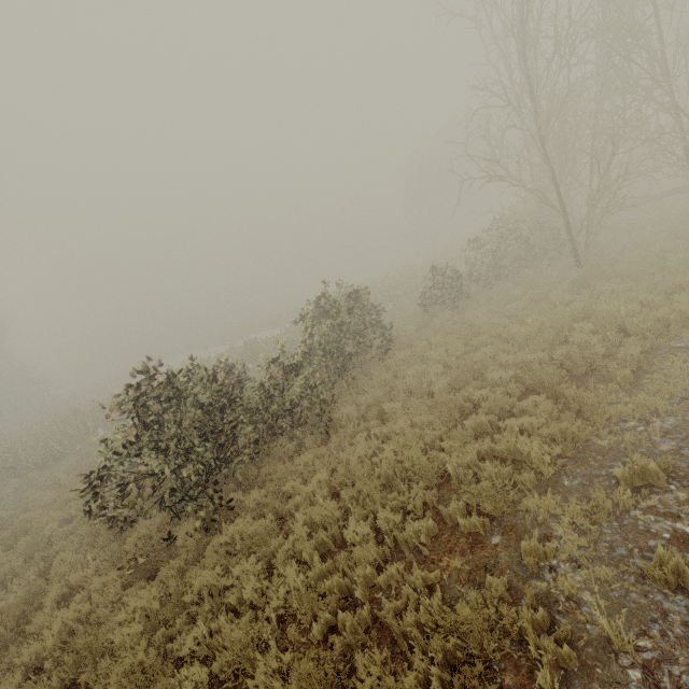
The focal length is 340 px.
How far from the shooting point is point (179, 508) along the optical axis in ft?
29.0

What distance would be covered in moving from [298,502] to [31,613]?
226 inches

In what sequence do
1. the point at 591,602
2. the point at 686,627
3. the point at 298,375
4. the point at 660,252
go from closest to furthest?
the point at 686,627
the point at 591,602
the point at 298,375
the point at 660,252

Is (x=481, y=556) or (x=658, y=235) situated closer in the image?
(x=481, y=556)

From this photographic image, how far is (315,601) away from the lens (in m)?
4.55

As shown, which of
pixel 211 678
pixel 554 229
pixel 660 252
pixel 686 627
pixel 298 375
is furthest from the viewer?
pixel 554 229

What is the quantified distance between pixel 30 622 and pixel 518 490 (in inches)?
359

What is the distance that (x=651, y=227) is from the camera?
15.4 meters

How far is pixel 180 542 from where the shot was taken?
660 cm

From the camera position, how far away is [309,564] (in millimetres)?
5277

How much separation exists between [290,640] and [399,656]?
152cm

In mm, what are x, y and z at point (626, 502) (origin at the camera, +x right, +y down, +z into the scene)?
(3617, 2026, 4426)

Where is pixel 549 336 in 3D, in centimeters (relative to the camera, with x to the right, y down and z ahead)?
(510, -20, 857)

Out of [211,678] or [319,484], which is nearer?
[211,678]

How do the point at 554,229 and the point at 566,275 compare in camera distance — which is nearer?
the point at 566,275

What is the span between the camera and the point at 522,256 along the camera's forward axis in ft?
60.2

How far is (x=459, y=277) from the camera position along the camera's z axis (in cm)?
1609

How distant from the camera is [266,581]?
509 centimetres

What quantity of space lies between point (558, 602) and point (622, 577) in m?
0.74

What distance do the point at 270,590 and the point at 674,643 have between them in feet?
14.8

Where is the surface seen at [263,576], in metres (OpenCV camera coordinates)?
(-1.26, 3.58, 5.32)

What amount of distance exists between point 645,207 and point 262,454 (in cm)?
2424
